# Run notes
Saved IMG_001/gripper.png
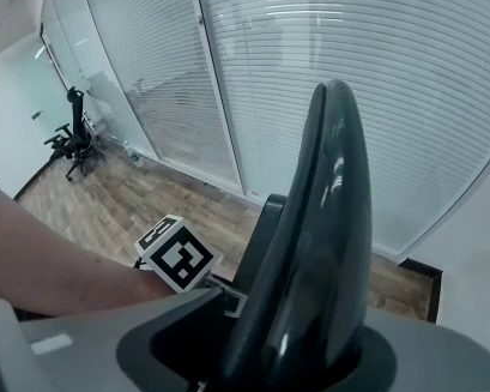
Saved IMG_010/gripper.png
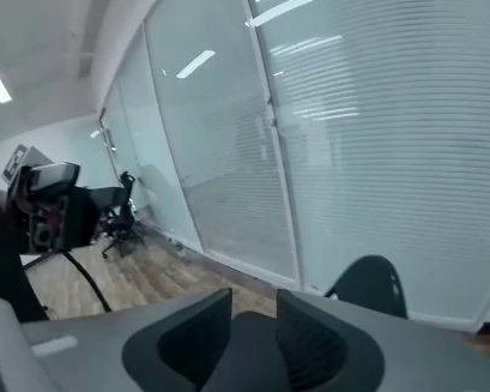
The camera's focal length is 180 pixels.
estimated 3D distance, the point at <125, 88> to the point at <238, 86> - 193.5 cm
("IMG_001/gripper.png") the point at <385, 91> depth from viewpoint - 43.5 cm
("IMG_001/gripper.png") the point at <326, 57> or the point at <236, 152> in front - The point at <326, 57>
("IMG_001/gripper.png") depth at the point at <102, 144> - 276.9 cm
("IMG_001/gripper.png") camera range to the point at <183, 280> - 18.9 cm
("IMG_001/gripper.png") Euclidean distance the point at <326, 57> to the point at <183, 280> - 70.2 cm
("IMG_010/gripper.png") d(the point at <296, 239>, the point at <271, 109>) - 73.0 cm
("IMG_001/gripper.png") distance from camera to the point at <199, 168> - 155.6 cm
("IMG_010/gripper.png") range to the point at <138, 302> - 140.2 cm
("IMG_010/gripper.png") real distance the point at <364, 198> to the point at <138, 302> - 193.4 cm
